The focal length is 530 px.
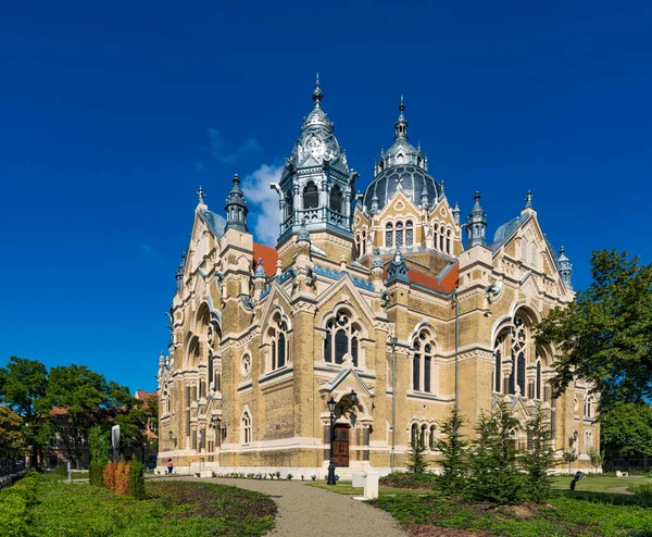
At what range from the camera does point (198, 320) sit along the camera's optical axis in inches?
1508

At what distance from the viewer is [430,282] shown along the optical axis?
36594 millimetres

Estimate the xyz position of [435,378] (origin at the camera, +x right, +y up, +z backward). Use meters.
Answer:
(6.91, -6.98, -33.53)

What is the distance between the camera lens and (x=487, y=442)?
48.5 feet

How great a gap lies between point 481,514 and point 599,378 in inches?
297

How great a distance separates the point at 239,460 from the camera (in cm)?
2980

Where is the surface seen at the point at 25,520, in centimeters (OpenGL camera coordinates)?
(-628, -525, -1107)

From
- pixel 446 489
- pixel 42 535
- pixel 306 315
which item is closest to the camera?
pixel 42 535

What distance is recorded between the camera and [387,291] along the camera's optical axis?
31.4 m

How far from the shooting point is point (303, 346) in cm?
2609

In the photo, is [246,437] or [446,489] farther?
[246,437]

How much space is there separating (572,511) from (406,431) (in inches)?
681

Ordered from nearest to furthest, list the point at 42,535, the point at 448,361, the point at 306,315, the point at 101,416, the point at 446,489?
the point at 42,535 → the point at 446,489 → the point at 306,315 → the point at 448,361 → the point at 101,416

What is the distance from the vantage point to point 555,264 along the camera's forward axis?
4022 centimetres

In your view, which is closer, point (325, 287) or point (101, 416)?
point (325, 287)

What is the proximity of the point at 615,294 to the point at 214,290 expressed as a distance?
963 inches

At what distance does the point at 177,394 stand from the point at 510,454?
30.6m

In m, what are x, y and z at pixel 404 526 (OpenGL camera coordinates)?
(1.83, -6.01, -12.34)

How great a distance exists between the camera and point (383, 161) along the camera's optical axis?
162ft

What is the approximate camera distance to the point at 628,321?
17.4 m

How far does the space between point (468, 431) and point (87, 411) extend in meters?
33.1

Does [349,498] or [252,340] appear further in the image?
[252,340]

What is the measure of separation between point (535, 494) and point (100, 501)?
1257 cm
